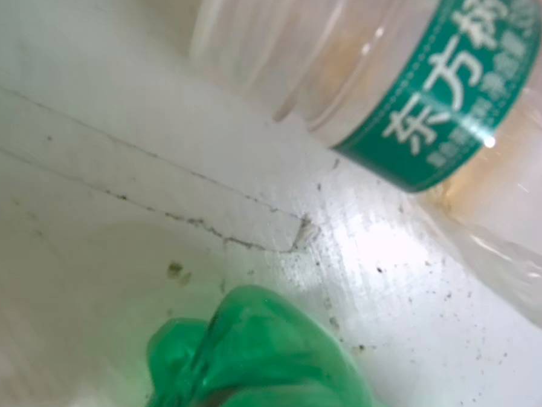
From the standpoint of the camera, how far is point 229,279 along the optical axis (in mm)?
109

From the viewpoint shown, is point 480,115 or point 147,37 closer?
point 480,115

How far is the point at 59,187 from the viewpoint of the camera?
92 mm

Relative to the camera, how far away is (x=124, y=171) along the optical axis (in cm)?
9.5

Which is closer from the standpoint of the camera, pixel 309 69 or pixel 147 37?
pixel 309 69

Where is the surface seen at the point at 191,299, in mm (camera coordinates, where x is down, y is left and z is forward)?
(25, 21, 107)

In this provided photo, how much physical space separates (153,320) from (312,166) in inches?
2.24

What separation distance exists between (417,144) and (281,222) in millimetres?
48

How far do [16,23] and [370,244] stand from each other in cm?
9.6

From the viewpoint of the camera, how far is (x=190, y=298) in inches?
4.22

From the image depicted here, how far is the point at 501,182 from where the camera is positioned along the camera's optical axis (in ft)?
0.228

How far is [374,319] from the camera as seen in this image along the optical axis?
0.124 metres

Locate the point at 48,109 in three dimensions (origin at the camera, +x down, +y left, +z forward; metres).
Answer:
(-0.018, 0.047, 0.088)

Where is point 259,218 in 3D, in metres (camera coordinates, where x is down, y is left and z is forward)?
(0.004, 0.003, 0.106)

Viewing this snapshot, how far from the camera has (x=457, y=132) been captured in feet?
0.215

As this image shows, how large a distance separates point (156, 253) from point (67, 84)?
0.132 feet

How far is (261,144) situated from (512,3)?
0.056 metres

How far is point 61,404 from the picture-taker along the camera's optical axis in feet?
0.348

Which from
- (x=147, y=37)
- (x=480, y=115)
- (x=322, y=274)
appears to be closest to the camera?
(x=480, y=115)

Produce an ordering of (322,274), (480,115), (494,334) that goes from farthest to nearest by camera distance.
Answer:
1. (494,334)
2. (322,274)
3. (480,115)

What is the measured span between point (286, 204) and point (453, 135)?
0.162 feet

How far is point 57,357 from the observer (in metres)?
0.103
